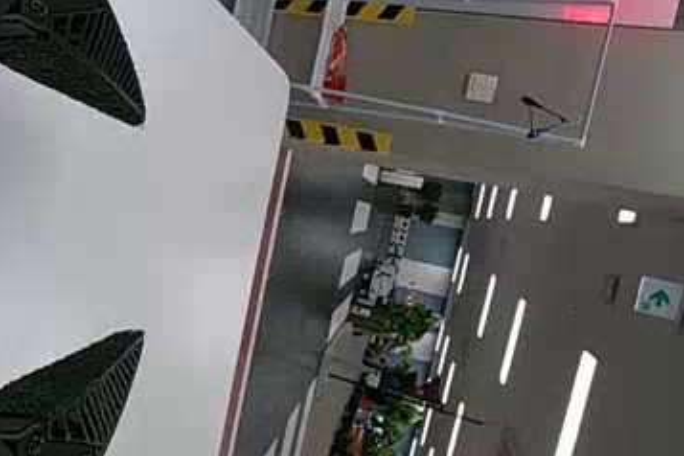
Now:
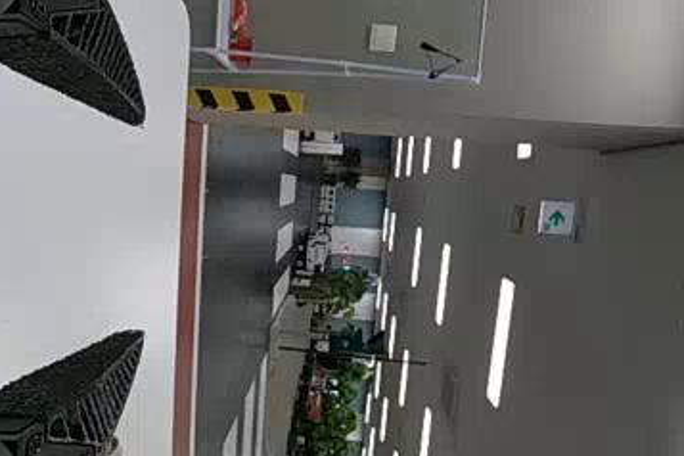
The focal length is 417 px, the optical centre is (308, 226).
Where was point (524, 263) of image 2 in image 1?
[612, 339]
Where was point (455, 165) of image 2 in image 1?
[542, 216]
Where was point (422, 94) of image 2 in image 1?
[518, 151]
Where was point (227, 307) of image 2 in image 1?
[284, 327]
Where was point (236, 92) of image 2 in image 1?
[324, 127]
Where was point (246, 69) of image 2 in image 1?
[337, 107]
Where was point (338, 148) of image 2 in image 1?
[418, 181]
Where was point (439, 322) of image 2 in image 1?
[503, 381]
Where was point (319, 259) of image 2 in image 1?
[382, 291]
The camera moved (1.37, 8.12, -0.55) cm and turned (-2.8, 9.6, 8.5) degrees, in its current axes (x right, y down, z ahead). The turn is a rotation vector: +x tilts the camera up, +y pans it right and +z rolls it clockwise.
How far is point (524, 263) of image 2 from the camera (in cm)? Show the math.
In image 1: (612, 339)
Lens distortion: small
With the camera's turn undone = (612, 339) rotated by (2.8, -9.6, -8.5) degrees = (524, 271)
Parallax in y = 271 - 263 = 8 px, too small to triangulate
Estimated depth ~ 372.5 cm
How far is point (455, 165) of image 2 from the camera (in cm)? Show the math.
In image 1: (542, 216)
Lens distortion: small
With the camera's turn undone = (542, 216) rotated by (2.8, -9.6, -8.5) degrees = (453, 170)
Parallax in y = 170 - 165 = 5 px, too small to triangulate
Estimated depth ~ 642.3 cm
